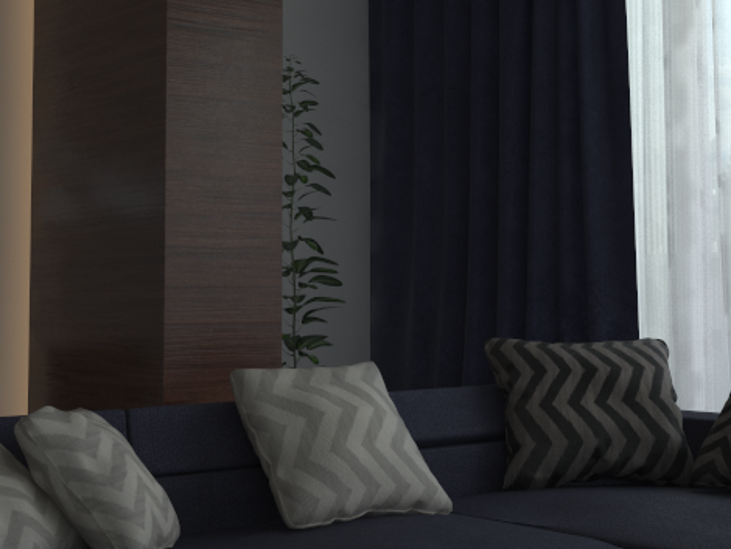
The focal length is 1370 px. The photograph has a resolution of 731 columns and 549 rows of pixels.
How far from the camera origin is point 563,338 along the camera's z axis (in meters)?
5.34

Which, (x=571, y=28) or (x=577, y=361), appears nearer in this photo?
(x=577, y=361)

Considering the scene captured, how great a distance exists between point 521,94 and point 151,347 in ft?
6.24

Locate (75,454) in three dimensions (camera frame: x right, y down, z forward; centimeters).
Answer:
(-60, 37, 295)

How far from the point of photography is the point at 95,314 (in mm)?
4921

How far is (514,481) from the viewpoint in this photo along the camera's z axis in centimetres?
396

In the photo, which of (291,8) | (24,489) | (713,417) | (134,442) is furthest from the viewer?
(291,8)

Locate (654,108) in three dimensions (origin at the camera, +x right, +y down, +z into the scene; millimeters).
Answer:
(1085, -625, 5082)

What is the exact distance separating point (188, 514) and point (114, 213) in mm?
1651

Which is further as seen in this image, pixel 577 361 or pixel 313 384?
pixel 577 361

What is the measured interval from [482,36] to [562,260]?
105cm

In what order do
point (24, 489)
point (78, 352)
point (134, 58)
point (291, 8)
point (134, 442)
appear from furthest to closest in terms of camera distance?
point (291, 8), point (78, 352), point (134, 58), point (134, 442), point (24, 489)

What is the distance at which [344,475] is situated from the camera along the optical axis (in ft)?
11.2

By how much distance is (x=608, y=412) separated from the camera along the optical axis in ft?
13.1

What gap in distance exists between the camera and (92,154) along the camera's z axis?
496cm

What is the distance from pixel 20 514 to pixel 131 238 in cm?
198

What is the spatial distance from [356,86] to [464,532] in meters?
3.40

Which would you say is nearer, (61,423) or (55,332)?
(61,423)

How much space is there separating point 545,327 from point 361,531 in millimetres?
2303

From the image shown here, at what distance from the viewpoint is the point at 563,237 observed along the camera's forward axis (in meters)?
5.33

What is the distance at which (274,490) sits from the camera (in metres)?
3.38

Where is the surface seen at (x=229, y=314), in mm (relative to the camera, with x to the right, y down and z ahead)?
(-454, 133, 4679)

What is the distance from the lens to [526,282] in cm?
557
